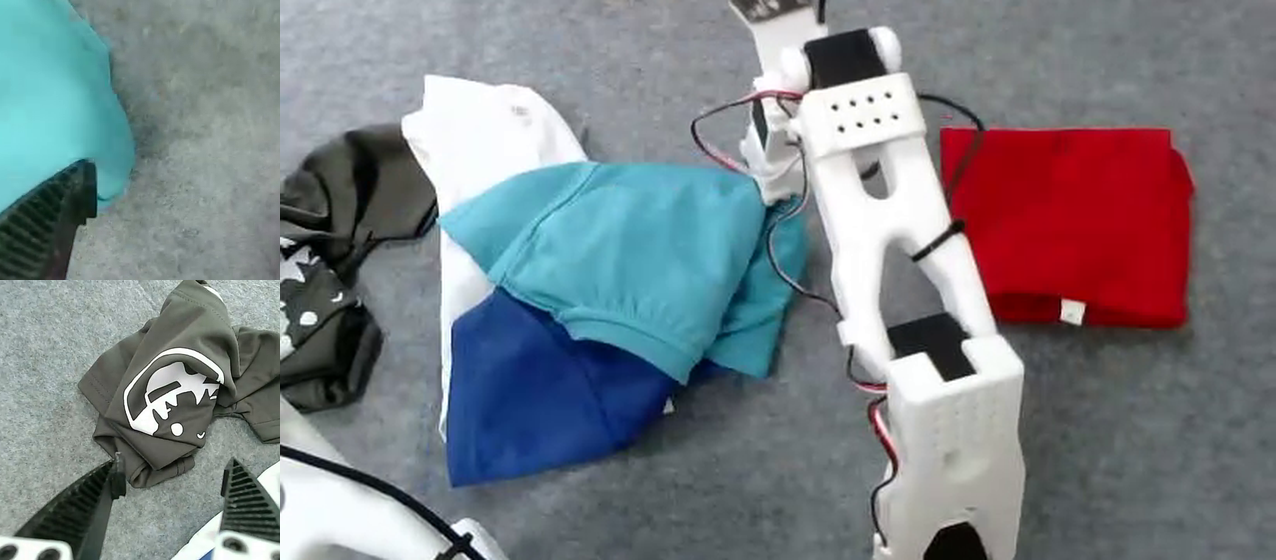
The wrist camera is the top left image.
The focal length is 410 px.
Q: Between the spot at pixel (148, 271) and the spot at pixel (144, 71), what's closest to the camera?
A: the spot at pixel (144, 71)
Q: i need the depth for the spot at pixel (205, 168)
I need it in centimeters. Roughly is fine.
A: 21 cm
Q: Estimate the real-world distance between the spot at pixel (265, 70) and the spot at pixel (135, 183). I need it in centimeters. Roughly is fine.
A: 8 cm
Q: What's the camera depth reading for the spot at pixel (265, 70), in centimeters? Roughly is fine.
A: 19 cm
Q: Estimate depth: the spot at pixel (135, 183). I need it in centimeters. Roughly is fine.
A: 21 cm
